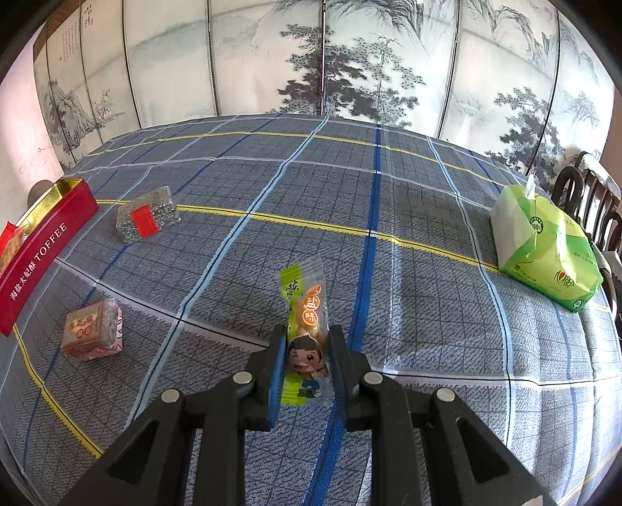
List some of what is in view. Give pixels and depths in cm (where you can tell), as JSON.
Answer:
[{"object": "upright green-and-orange snack packet", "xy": [305, 311], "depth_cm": 11.4}, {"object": "red toffee tin", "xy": [42, 249]}]

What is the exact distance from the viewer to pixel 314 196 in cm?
21.8

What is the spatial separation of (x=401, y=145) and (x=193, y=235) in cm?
33.7

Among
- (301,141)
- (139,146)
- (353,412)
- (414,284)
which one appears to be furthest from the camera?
(139,146)

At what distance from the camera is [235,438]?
2.04 inches

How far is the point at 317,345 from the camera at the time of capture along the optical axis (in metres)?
0.105

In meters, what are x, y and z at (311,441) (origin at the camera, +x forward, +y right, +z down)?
(0.091, 0.002, 0.081)

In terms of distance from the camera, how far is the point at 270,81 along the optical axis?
72.3 cm

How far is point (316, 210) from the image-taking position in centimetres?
20.3

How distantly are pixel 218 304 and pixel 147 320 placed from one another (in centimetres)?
5.3

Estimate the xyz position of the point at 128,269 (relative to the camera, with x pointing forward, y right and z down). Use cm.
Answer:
(15.7, -14.6, 0.0)

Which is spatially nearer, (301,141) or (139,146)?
(301,141)

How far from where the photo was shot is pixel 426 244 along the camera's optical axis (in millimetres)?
179

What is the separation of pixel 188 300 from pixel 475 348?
0.188 m

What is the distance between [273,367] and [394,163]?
0.293m

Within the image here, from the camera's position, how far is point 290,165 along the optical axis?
0.262 metres

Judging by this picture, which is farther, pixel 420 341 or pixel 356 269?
pixel 356 269

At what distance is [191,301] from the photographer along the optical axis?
0.142 metres
